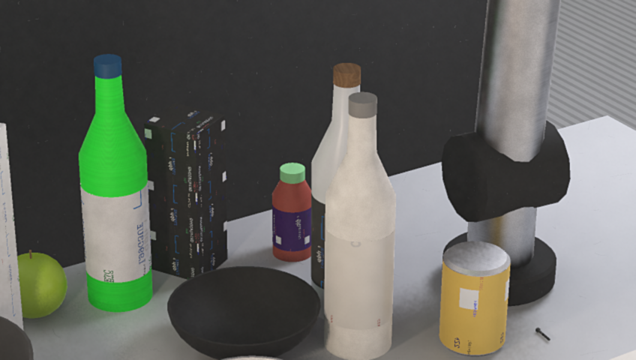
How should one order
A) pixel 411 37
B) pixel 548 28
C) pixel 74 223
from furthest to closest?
1. pixel 411 37
2. pixel 74 223
3. pixel 548 28

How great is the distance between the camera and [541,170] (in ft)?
6.189

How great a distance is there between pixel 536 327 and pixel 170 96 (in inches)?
26.56

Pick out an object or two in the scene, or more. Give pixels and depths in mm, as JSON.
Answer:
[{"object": "bottle", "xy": [292, 215], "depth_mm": 1995}]

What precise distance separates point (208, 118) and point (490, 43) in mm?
344

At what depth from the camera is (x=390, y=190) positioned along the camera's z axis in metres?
1.765

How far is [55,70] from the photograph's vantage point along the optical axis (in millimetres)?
2189

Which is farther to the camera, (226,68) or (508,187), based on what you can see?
(226,68)

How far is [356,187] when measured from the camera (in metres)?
1.745

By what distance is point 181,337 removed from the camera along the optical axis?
1814 millimetres

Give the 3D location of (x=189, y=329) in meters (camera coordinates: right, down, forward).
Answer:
(-0.144, 0.168, 1.856)

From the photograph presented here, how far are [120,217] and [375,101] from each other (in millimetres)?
339

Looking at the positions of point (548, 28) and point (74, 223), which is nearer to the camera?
point (548, 28)

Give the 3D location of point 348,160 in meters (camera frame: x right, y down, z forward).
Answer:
(0.032, -0.021, 1.749)

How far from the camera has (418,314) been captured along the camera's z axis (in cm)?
191.7

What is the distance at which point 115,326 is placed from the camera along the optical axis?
1.890 m

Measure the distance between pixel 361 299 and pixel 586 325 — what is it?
0.284 metres

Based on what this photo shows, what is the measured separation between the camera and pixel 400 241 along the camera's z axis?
2074mm
